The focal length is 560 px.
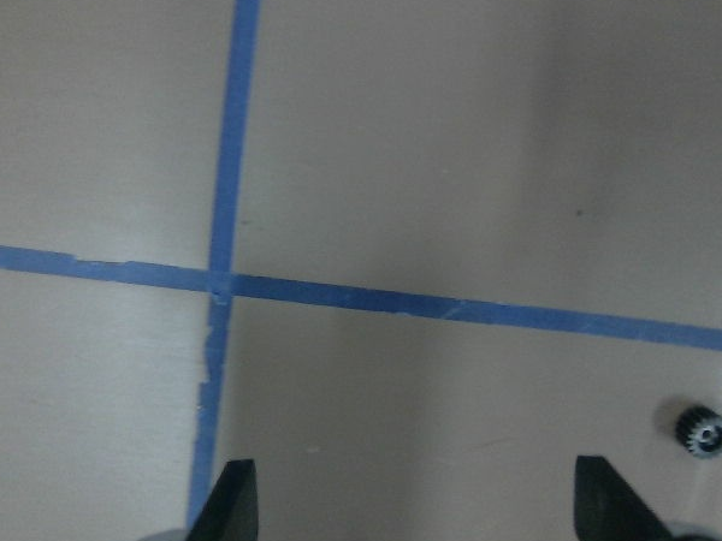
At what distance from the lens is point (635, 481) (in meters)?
0.266

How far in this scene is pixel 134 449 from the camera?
10.17 inches

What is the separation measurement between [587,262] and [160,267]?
0.187 meters

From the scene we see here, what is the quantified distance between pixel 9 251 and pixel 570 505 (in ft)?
0.923

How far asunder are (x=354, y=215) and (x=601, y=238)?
109mm

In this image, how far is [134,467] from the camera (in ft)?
0.853

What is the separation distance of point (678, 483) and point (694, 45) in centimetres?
20.1

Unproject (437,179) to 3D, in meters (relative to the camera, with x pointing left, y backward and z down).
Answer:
(-0.033, -0.239, -0.039)

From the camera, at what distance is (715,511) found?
0.885 feet

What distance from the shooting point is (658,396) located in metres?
0.258

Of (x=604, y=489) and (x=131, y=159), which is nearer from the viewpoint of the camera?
(x=604, y=489)

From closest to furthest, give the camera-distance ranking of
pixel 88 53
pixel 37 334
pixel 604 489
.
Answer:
pixel 604 489 → pixel 88 53 → pixel 37 334

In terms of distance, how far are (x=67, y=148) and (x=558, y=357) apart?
0.761ft

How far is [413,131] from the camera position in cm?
23.5

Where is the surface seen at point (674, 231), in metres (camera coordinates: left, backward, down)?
(-0.138, -0.244, -0.017)

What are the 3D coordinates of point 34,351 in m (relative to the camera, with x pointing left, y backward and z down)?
(0.145, -0.249, 0.036)

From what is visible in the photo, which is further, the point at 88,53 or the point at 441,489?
the point at 441,489

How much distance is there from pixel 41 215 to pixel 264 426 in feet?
0.436

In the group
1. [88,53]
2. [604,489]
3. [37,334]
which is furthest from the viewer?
[37,334]

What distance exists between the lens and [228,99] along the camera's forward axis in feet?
0.758

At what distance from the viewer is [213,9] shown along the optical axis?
0.737ft

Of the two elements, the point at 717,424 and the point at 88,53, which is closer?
the point at 88,53

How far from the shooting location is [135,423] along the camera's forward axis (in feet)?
0.840
